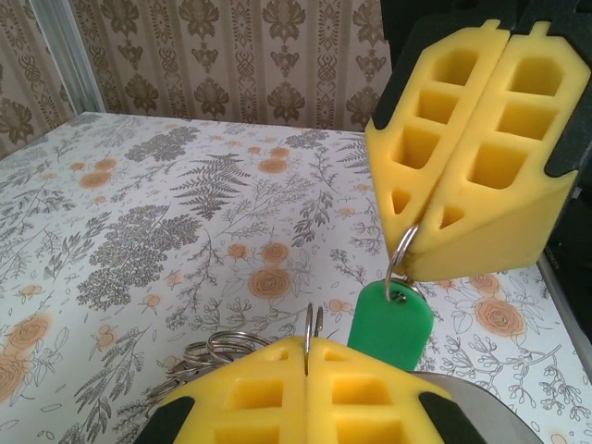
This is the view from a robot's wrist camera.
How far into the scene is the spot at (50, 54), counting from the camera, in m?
0.630 m
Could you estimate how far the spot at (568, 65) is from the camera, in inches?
3.1 in
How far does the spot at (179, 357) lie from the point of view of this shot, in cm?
27.7 cm
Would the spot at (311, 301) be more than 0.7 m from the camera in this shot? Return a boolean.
false
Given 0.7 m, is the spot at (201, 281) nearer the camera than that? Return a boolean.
true
